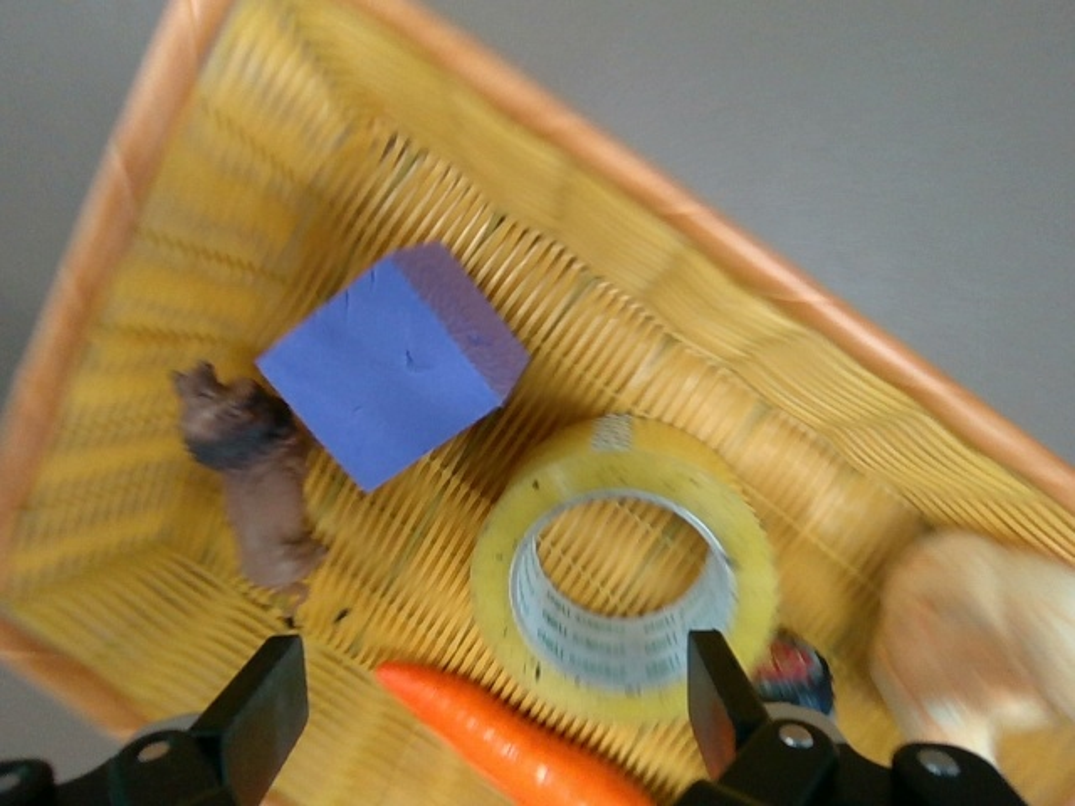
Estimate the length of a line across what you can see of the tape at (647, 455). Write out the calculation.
Physical span ≈ 11.3 cm
Edge pixels: (506, 673), (736, 482)
Span in pixels = √((736 − 506)² + (673 − 482)²) = 299 px
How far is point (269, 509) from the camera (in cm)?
24.3
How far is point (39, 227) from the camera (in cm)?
27.8
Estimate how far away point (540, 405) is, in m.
0.266
